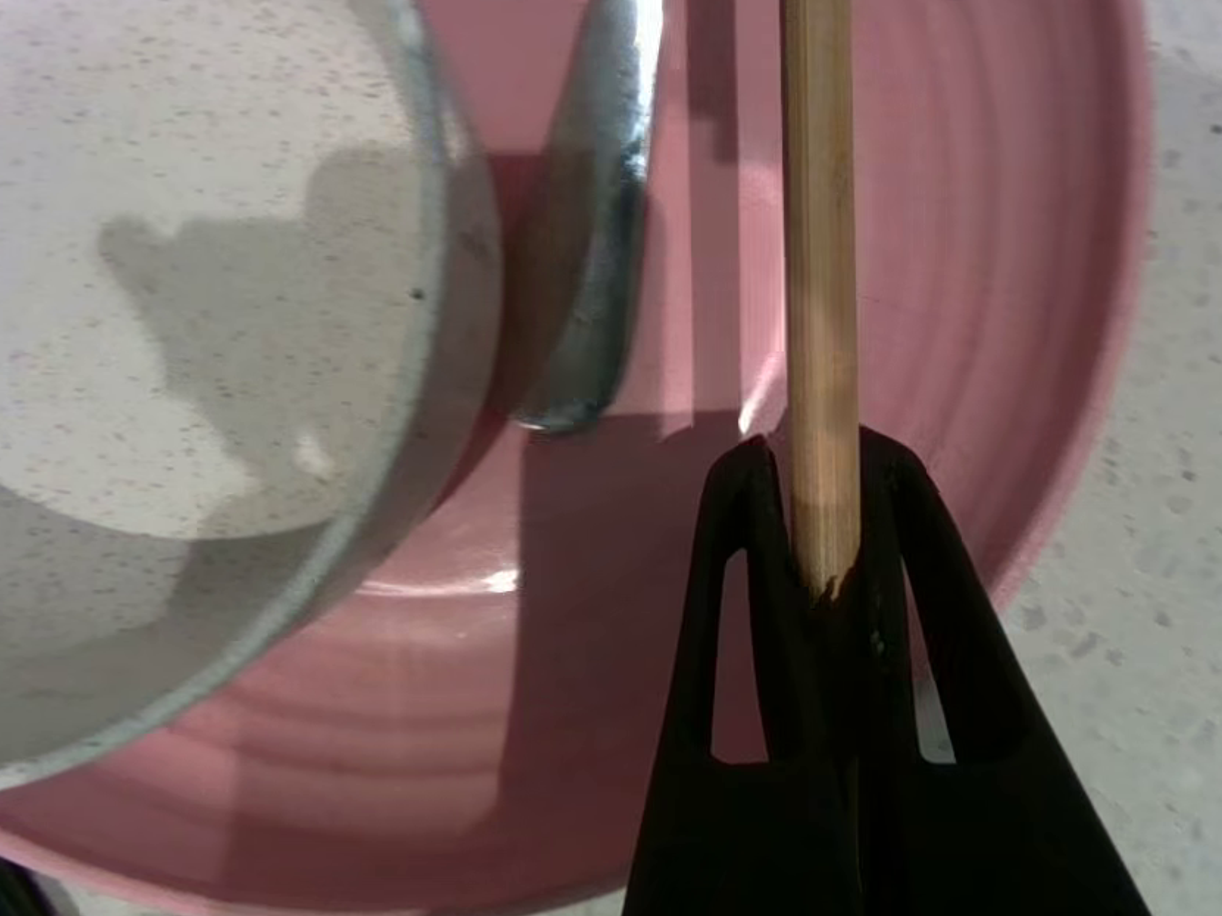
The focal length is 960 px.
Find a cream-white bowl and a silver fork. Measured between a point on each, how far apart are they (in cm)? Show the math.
Cream-white bowl: pixel (90, 344), depth ≈ 14.5 cm
Silver fork: pixel (597, 240), depth ≈ 14.0 cm
Difference across the image ≈ 7.9 cm
Depth difference = 14.5 − 14.0 = 0.5 cm
Total distance = √(difference across the image² + depth difference²) = √(7.9² + 0.5²) = 7.9 cm
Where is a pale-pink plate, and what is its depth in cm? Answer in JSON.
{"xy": [1005, 268], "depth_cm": 13.8}
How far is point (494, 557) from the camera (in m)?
0.153
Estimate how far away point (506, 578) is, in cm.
15.3
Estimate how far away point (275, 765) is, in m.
0.143
